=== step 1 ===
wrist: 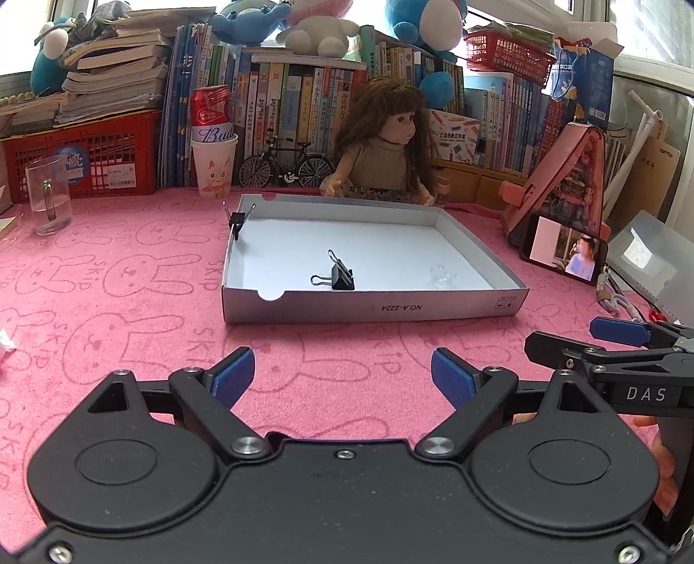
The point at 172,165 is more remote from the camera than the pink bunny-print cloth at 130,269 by 0.208 m.
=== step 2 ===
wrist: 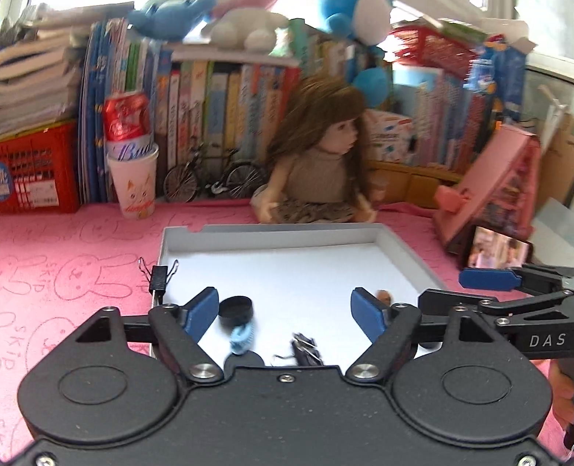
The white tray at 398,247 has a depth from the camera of 0.357 m.
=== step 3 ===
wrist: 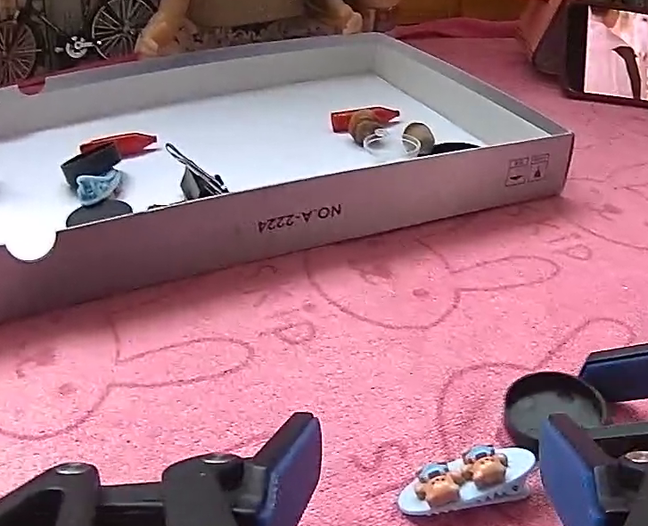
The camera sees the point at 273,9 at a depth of 0.515 m.
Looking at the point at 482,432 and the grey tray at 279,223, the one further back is the grey tray at 279,223.
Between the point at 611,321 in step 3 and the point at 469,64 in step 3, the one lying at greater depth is the point at 469,64 in step 3.
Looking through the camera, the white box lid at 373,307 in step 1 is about 0.269 m away.
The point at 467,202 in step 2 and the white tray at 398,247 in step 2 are 0.175 m apart.
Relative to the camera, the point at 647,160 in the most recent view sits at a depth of 0.387 m.
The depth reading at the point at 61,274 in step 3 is 0.249 m.
